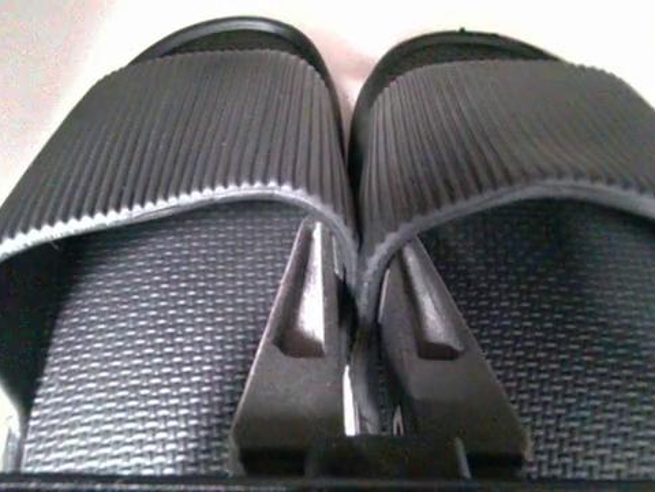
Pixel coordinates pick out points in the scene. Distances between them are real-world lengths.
(1) Between the spot at (455, 276) and the spot at (73, 328), what's the distance?
Solution: 112 mm
(2) depth check: the spot at (580, 238) beyond the spot at (217, 28)? Reply YES or NO.
Solution: NO
(3) Is distance camera to the spot at (481, 235) smaller than 60 mm? Reply YES or NO.
Solution: NO
(4) Would you say the spot at (180, 77) lies more than 300 mm from where the camera is? Reply YES or NO.
Solution: NO
